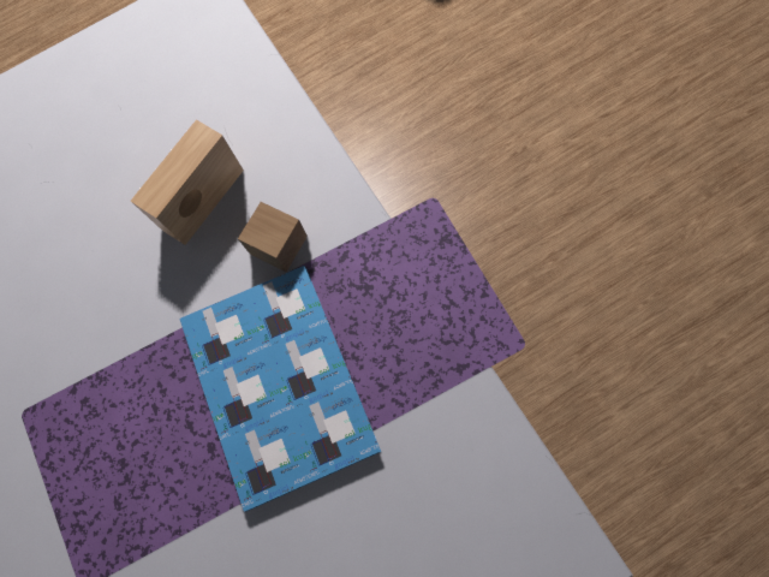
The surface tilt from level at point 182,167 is 0 degrees.
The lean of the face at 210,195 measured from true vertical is 0 degrees.
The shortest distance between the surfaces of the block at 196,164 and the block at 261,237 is 6.8 cm.
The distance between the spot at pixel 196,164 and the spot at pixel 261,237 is 10.6 cm.
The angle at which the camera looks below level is 73 degrees.
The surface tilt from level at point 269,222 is 0 degrees.
